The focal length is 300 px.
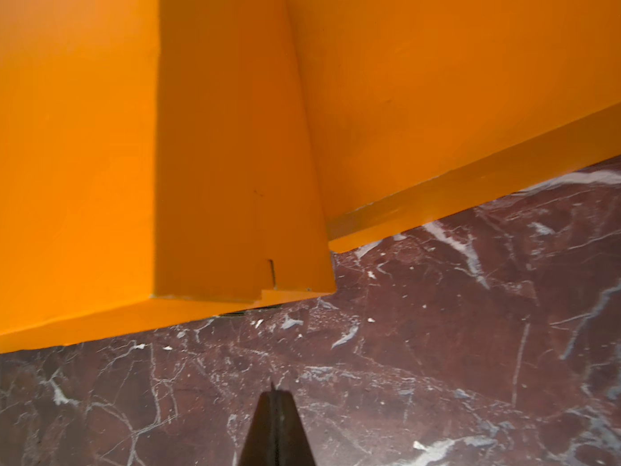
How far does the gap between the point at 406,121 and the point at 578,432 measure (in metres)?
0.240

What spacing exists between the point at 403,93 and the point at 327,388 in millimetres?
251

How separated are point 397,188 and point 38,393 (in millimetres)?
649

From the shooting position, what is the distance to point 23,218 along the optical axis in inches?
4.06

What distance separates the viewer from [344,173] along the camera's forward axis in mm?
206

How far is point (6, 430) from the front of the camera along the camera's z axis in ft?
1.561

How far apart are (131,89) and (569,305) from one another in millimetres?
313

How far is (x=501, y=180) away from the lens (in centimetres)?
23.5

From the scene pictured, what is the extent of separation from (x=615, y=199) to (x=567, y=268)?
0.058 m

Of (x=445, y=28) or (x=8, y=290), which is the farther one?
(x=445, y=28)

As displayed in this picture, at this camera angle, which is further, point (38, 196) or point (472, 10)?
point (472, 10)

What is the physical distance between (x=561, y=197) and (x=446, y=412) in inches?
7.34

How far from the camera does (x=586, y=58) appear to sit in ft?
0.562

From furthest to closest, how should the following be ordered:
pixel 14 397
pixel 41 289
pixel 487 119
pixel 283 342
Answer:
pixel 14 397
pixel 283 342
pixel 487 119
pixel 41 289

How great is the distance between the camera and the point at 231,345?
0.347 meters

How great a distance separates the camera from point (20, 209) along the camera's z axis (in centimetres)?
10.6

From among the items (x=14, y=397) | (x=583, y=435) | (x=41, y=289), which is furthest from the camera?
(x=14, y=397)

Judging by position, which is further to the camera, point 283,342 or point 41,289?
point 283,342

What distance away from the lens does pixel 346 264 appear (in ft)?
1.037

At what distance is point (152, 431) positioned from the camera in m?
0.364

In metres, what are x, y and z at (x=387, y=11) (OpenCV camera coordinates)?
(0.051, -0.141, 0.215)

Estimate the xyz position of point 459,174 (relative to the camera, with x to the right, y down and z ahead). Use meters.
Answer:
(0.088, -0.033, 0.194)

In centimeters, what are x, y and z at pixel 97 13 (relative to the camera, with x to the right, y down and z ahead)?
(-8.5, -8.1, 11.0)
